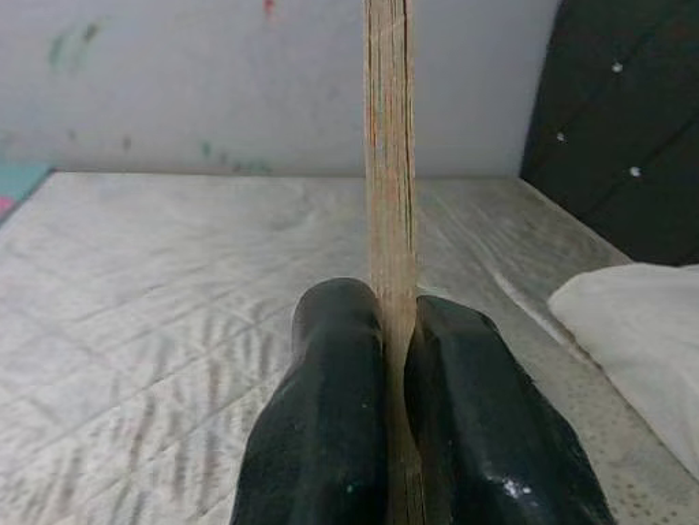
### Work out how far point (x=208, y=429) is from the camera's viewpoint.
0.629 metres.

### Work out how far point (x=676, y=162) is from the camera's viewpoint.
1.027 metres.

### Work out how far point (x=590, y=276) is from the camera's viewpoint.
0.866 metres.

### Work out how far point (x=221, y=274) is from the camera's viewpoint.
0.945 metres.

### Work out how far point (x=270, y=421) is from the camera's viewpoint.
0.067 metres.

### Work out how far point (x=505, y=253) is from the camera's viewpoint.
1.116 metres.

